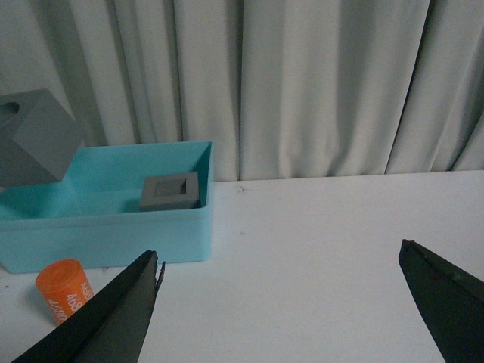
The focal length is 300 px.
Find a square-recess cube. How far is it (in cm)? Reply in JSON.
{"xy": [165, 192], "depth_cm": 48.5}
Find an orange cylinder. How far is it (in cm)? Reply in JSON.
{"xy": [63, 283], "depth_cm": 32.4}
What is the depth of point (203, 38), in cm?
49.7
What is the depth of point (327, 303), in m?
0.39
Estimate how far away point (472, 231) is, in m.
0.50
